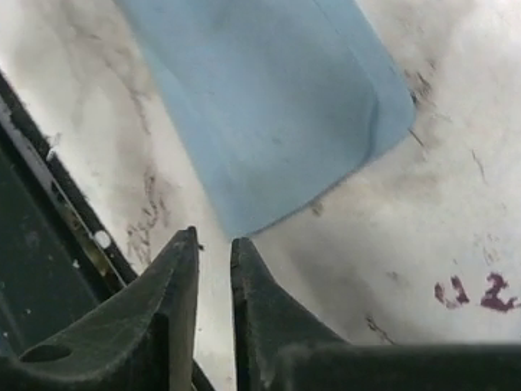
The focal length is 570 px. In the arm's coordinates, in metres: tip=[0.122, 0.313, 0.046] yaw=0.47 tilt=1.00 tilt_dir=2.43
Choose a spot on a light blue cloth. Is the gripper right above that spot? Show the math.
Light blue cloth: at (284, 92)
Where the gripper would land: (271, 239)
Offset right in the picture ≈ 0.005 m
Offset up in the picture ≈ 0.046 m
Picture right, in the arm's axes = (cos(yaw), sin(yaw)) = (cos(0.47), sin(0.47)) = (0.892, 0.453)
Picture up, in the arm's axes = (-sin(yaw), cos(yaw)) = (-0.453, 0.892)
Move = offset right · picture right + offset up · picture up = 0.005 · (0.892, 0.453) + 0.046 · (-0.453, 0.892) = (-0.016, 0.043) m
New position = tip + move = (0.122, 0.313) + (-0.016, 0.043) = (0.106, 0.356) m
Length of the move = √((-0.016)² + 0.043²) = 0.046 m
Lined up (within 0.02 m)? 0.046 ≥ 0.02, so no
